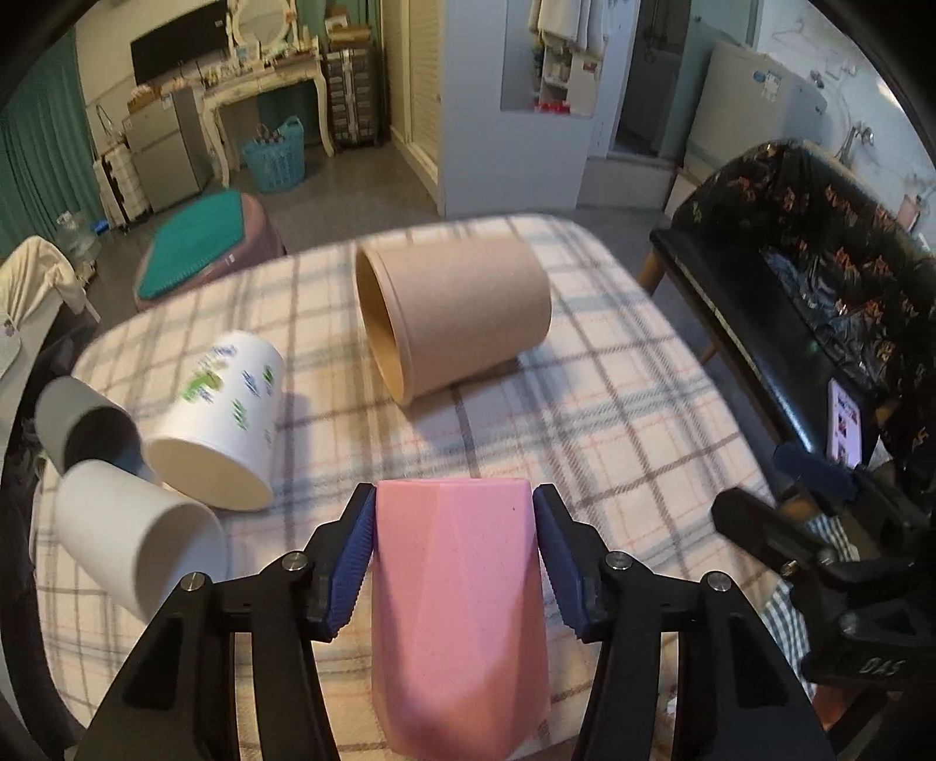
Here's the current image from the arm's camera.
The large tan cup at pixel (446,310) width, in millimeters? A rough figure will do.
Approx. 72 mm.

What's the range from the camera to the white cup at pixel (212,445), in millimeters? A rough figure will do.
Approx. 123 mm.

